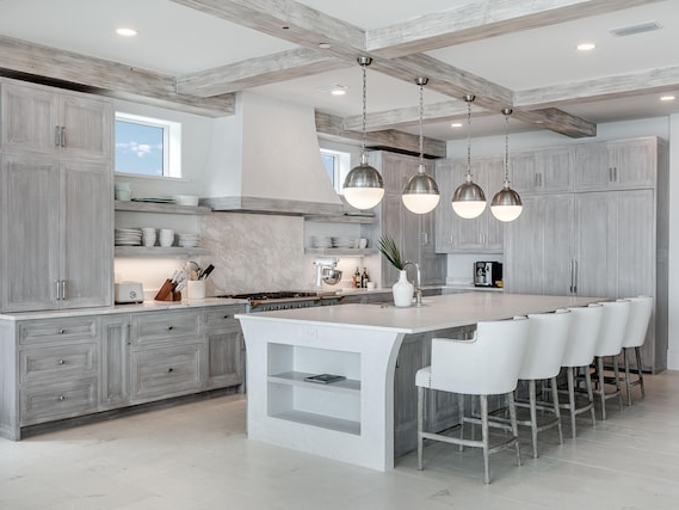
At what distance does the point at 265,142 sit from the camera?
674cm

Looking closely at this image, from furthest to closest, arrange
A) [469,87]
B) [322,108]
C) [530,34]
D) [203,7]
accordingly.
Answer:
1. [322,108]
2. [469,87]
3. [530,34]
4. [203,7]

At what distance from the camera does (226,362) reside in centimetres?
630

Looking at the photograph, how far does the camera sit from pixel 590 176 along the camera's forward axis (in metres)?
7.75

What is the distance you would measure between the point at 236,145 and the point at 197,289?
136 centimetres

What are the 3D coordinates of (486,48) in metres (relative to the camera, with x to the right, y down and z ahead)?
(1.06, -1.49, 5.13)

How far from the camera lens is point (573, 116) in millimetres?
7571

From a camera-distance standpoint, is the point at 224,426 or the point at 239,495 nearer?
the point at 239,495

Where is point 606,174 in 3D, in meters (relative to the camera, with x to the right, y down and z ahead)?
(2.87, -0.86, 7.63)

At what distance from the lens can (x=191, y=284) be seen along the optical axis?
6.37 m

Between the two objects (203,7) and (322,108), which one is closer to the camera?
(203,7)

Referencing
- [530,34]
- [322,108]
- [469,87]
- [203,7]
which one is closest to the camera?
[203,7]

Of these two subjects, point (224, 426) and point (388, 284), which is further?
point (388, 284)

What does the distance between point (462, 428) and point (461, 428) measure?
101 mm

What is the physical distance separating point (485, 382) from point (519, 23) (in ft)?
6.72

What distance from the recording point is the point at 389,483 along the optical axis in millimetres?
3952

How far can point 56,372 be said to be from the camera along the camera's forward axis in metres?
5.08

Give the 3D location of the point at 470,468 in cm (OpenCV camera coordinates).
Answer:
(78, 126, 422)

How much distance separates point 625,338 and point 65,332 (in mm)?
4349

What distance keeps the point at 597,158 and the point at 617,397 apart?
2.81 meters

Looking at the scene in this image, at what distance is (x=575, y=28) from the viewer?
4.66 m

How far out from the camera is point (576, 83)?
241 inches

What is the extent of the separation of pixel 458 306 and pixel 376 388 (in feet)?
5.34
